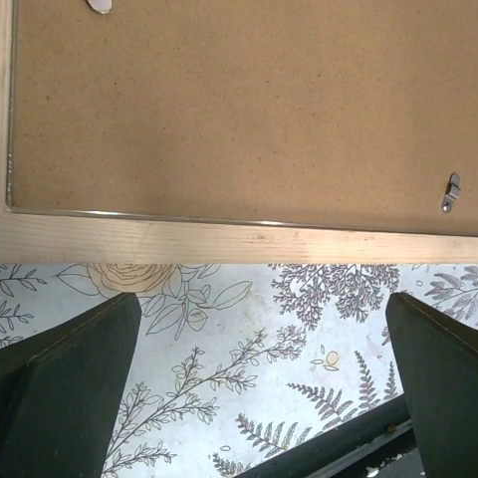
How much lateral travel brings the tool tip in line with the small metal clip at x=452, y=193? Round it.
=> right 11 cm
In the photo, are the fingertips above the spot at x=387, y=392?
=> yes
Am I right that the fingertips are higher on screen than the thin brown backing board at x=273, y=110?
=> no
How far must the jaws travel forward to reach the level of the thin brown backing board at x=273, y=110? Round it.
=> about 8 cm
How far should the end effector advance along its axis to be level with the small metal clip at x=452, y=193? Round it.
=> about 10 cm
